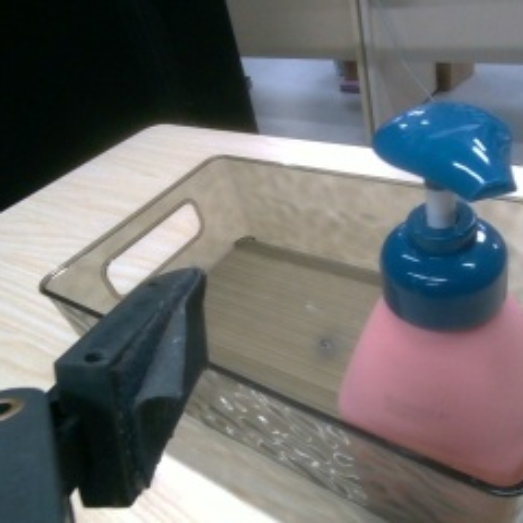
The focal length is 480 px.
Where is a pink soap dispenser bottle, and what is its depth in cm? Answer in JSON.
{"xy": [445, 384], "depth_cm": 14.1}
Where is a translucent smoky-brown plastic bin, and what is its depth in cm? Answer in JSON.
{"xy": [280, 225], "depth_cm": 36.2}
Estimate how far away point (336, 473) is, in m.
0.202
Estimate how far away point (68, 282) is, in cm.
26.9
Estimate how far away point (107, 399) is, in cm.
6.4
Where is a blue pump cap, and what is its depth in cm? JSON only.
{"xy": [445, 140], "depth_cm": 10.5}
